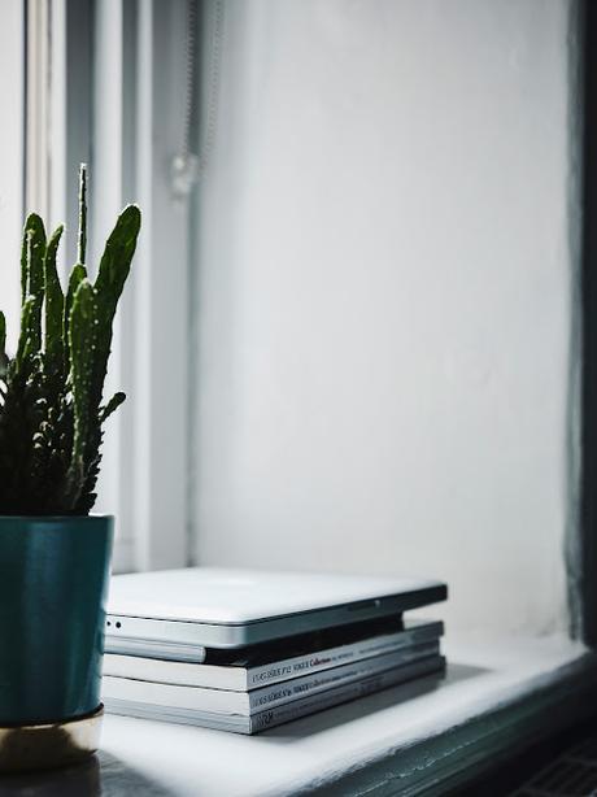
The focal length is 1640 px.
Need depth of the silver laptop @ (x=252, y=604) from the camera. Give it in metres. About 1.41 metres from the camera.
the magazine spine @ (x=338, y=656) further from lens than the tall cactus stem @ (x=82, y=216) Yes
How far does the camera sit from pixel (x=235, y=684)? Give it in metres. It's roughly 1.33 metres from the lens.
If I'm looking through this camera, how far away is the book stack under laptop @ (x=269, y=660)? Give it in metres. Looks like 1.36 metres.
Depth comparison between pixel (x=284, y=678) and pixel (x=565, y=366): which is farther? Pixel (x=565, y=366) sits farther back.
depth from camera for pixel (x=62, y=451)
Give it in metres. 1.23 metres from the camera.
